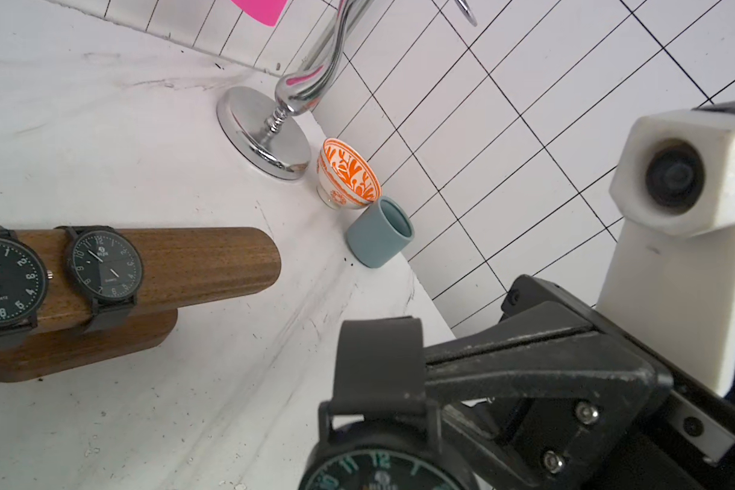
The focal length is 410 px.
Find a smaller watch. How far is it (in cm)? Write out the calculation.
Pixel: (104, 264)
Edges: (97, 225), (113, 327)
Apparent span = sqrt((113 - 97)^2 + (327 - 225)^2) = 103 px
Physical span ≈ 5.5 cm
Depth = focal length * physical span / apparent span = 410 * 5.5 / 103 = 21.9 cm
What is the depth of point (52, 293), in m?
0.205
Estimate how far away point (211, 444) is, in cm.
30.5
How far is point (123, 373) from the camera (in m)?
0.289
